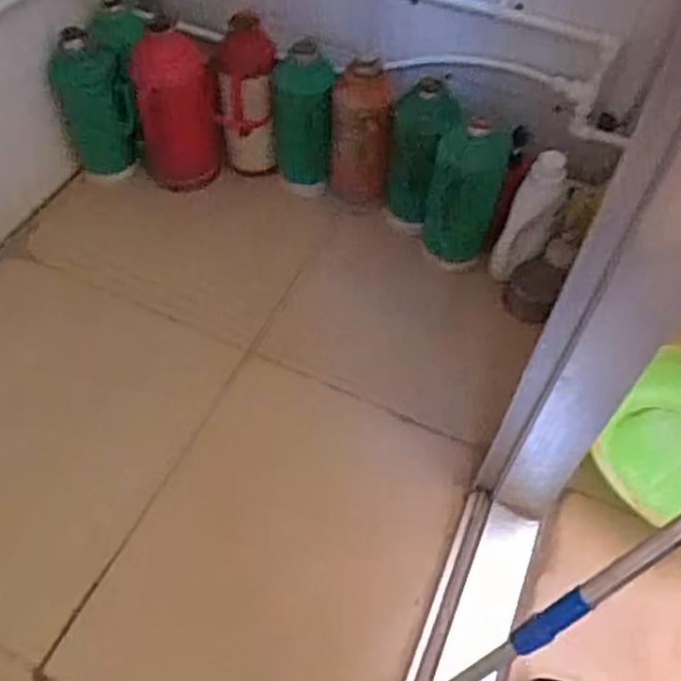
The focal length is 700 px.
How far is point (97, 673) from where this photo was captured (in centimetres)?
107.7

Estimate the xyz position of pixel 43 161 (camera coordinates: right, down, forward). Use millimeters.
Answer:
(-661, -400, 1511)

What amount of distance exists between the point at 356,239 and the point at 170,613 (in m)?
0.75

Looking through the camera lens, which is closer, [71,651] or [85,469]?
[71,651]

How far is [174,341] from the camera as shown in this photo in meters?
1.41

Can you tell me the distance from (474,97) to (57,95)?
35.61 inches

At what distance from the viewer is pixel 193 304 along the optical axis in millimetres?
1399

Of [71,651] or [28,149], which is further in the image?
[28,149]

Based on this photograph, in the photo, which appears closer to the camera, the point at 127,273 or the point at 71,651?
the point at 71,651

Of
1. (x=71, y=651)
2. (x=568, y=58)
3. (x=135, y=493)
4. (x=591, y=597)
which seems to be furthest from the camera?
(x=135, y=493)

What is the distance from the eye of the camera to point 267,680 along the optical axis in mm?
1091

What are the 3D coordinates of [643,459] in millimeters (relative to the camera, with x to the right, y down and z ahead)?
(528, 205, 1248)

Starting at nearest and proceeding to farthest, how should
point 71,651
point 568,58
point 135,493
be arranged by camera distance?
1. point 71,651
2. point 568,58
3. point 135,493

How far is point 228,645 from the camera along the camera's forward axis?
3.671 feet

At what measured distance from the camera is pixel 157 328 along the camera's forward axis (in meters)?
1.39

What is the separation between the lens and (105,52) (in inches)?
56.58

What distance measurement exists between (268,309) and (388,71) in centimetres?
52.4

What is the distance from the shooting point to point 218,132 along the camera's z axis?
151.5 centimetres

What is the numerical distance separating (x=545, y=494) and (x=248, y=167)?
952 mm

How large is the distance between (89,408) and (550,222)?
96.9 centimetres

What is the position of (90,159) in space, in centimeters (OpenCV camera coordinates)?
(-59.2, -43.0, 161.0)

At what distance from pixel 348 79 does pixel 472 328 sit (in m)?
0.54

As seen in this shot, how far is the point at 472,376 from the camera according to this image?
1.36 metres
